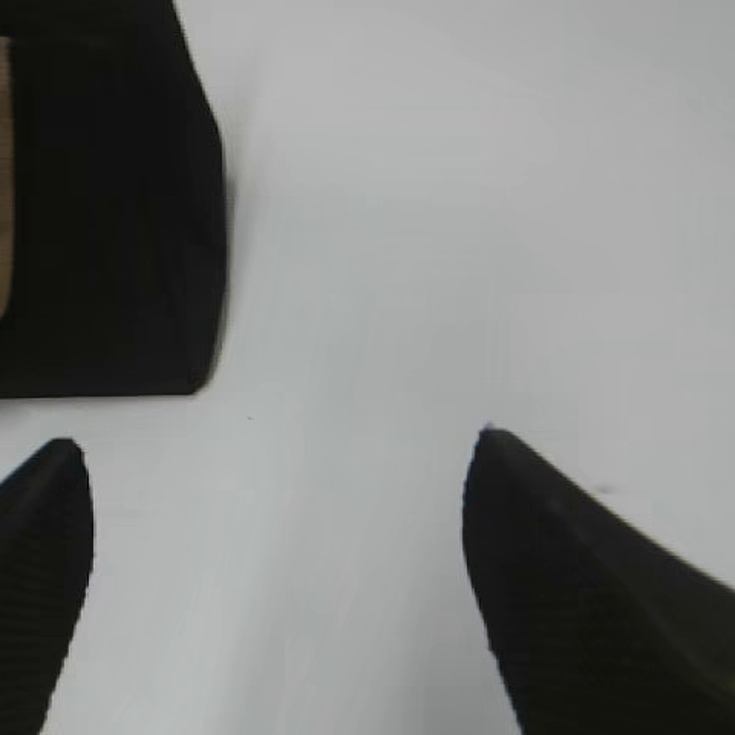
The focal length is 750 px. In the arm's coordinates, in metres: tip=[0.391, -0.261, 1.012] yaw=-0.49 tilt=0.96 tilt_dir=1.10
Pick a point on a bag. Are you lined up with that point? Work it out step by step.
Bag: pixel (11, 210)
Going straight down, the gripper lands at: (290, 675)
Error right in the picture ~ -0.102 m
Error up in the picture ~ 0.152 m
Picture right, in the arm's axes = (cos(yaw), sin(yaw)) = (cos(-0.49), sin(-0.49)) = (0.882, -0.471)
Picture up, in the arm's axes = (-sin(yaw), cos(yaw)) = (0.471, 0.882)
Move = error right * picture right + error up * picture up = -0.102 * (0.882, -0.471) + 0.152 * (0.471, 0.882) = (-0.018, 0.182) m
Target = tip + move = (0.391, -0.261) + (-0.018, 0.182) = (0.373, -0.079) m
Distance to move = sqrt((-0.018)**2 + 0.182**2) = 0.183 m
Lined up (within 0.02 m)? 0.183 >= 0.02, so no
